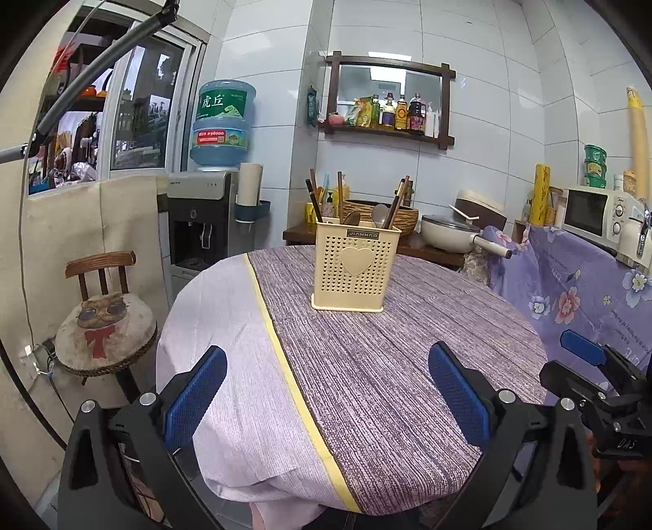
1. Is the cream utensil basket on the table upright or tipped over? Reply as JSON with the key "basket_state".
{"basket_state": "upright"}
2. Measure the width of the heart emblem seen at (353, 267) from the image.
About 5.0 centimetres across.
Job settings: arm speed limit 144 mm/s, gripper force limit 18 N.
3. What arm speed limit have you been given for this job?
The arm speed limit for this job is 144 mm/s.
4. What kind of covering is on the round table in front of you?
The round table is covered with a greyish, streaked tablecloth that has a yellow stripe.
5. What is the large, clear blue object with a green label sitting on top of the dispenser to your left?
It is a large water bottle on a water dispenser.
